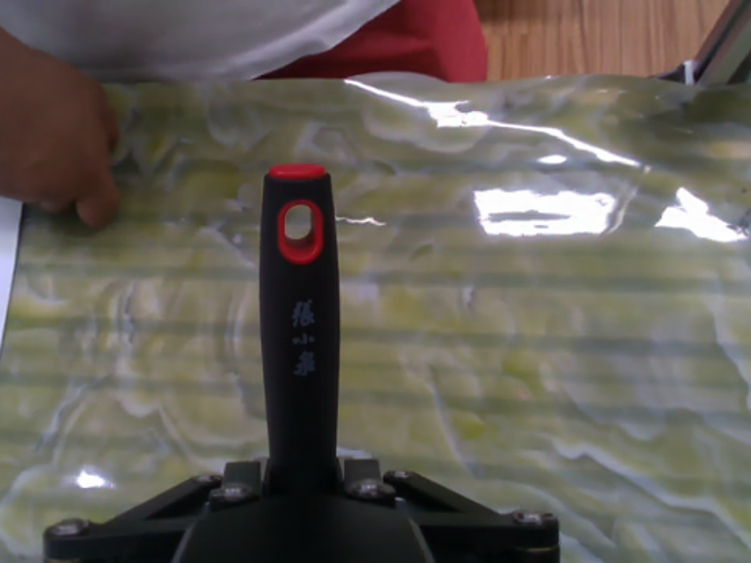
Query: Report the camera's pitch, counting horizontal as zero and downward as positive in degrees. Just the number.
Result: 75
